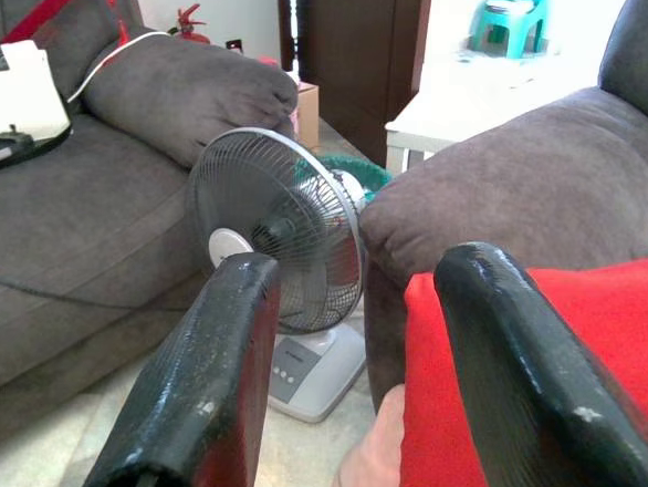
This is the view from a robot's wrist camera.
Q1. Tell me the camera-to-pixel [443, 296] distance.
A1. around 103mm

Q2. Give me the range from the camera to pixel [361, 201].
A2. around 760mm

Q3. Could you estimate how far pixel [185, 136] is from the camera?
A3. around 793mm

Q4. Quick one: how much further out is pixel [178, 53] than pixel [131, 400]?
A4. around 866mm

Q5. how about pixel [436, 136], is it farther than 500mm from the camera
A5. yep

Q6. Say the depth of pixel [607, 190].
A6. around 564mm

